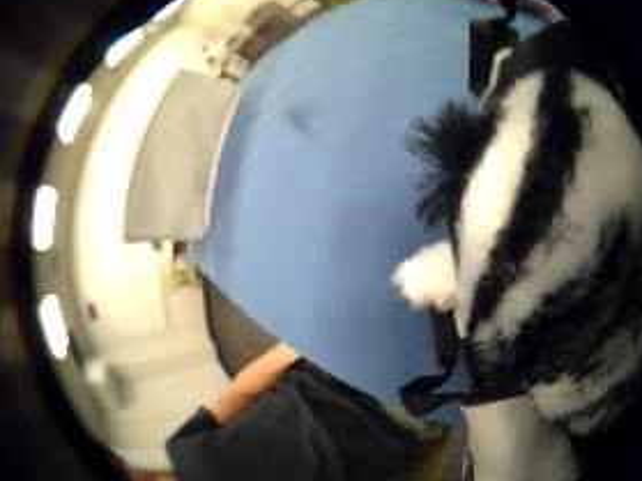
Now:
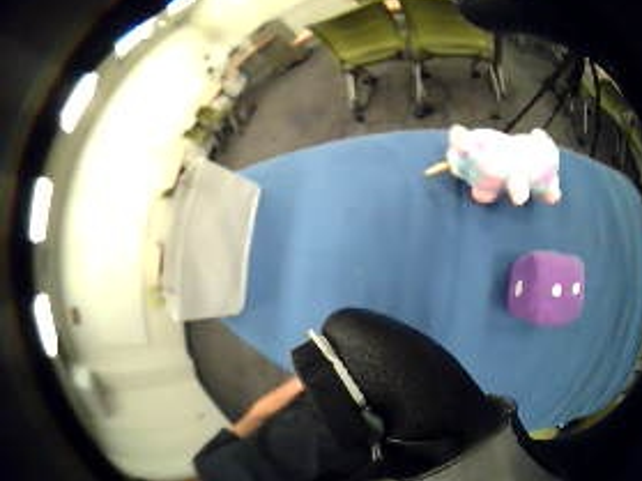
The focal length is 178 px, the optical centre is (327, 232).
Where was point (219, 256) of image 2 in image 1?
[181, 155]
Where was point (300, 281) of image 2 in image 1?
[271, 142]
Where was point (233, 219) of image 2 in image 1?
[205, 115]
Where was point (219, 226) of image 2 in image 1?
[186, 121]
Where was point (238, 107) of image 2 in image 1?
hidden
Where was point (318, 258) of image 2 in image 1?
[299, 94]
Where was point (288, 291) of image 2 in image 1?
[255, 167]
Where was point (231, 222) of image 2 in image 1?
[202, 117]
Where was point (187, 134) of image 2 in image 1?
hidden
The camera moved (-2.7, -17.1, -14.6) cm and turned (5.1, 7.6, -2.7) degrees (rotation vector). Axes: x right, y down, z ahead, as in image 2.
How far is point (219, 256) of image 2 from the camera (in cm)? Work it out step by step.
Same point in image 1: (181, 155)
Lens distortion: too large to triangulate
Depth by eye ~ 34.7 cm
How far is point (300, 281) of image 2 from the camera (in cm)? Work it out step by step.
Same point in image 1: (271, 142)
Lens distortion: too large to triangulate
Depth by eye ~ 31.2 cm
